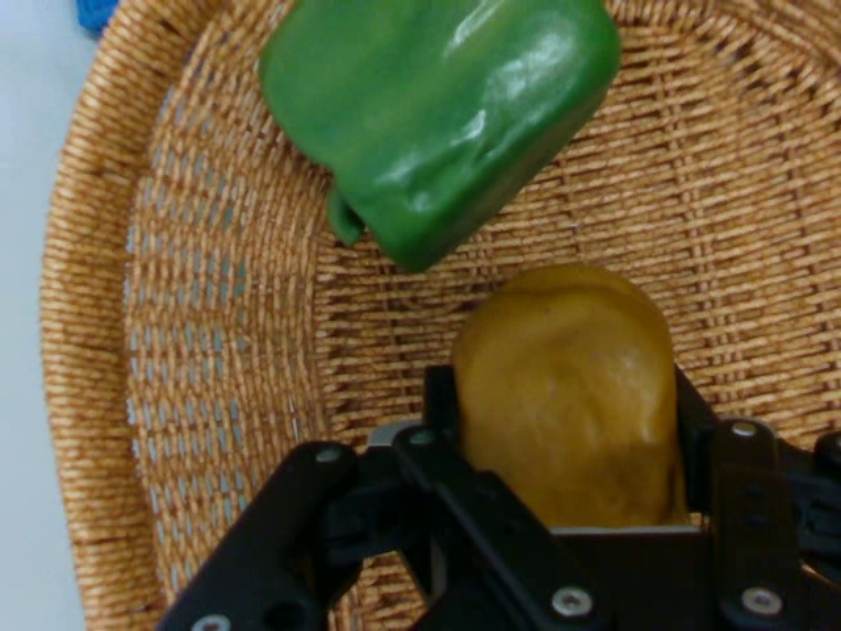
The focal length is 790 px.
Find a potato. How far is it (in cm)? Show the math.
Location: (572, 396)
Endpoints: (458, 409), (675, 389)
Span in pixels = sqrt((675 - 458)^2 + (409 - 389)^2) = 218 px
Real span: about 4.5 cm
Distance from the camera = focal length * real span / span in pixels = 790 * 4.5 / 218 = 16.3 cm
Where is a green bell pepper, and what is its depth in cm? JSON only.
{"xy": [434, 107], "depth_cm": 18.0}
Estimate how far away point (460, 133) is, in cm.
18.1
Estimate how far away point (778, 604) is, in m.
0.093
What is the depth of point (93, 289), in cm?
20.7
